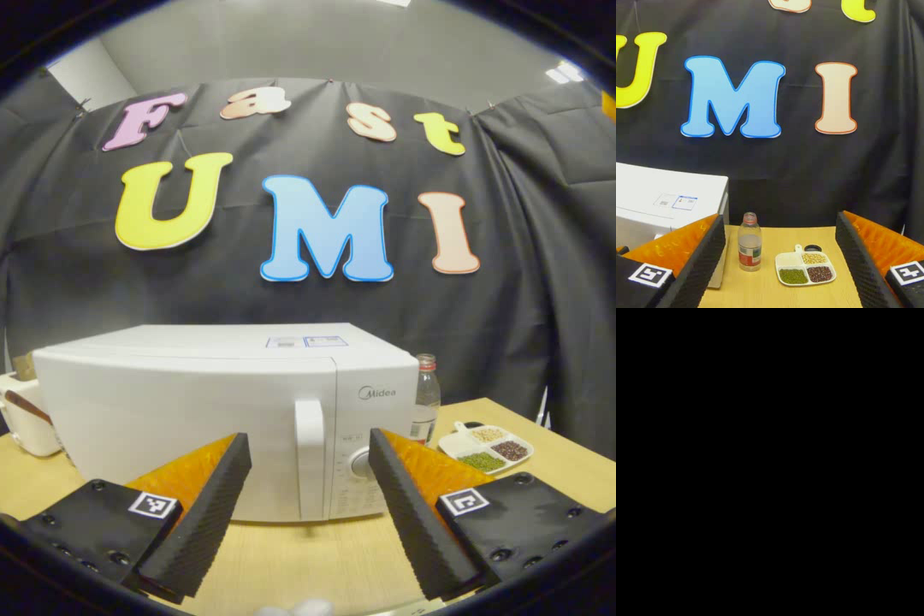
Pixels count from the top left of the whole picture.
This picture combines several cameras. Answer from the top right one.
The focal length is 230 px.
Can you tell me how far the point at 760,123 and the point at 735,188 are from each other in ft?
0.91

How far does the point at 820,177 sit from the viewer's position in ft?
2.69

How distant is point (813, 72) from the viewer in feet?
2.46

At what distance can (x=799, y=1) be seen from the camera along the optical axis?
2.274 feet

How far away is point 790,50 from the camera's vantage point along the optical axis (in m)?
0.73

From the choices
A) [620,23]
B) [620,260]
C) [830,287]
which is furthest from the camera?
[620,23]

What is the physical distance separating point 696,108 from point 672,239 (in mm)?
695

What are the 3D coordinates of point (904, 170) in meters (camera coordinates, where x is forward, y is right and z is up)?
(0.746, 0.503, -0.089)

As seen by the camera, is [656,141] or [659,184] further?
[656,141]

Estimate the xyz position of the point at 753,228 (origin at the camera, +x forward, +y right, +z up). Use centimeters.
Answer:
(51.1, -3.8, -20.1)

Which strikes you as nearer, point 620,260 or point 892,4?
point 620,260

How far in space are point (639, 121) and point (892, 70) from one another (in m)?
1.00

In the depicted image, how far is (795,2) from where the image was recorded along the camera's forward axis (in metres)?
0.69

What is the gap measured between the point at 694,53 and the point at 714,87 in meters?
0.17

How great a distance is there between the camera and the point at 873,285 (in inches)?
2.90

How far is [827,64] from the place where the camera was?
0.74m

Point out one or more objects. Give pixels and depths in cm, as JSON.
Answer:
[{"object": "microwave", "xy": [643, 202], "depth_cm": 42.7}]

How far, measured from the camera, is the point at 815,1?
2.282 ft
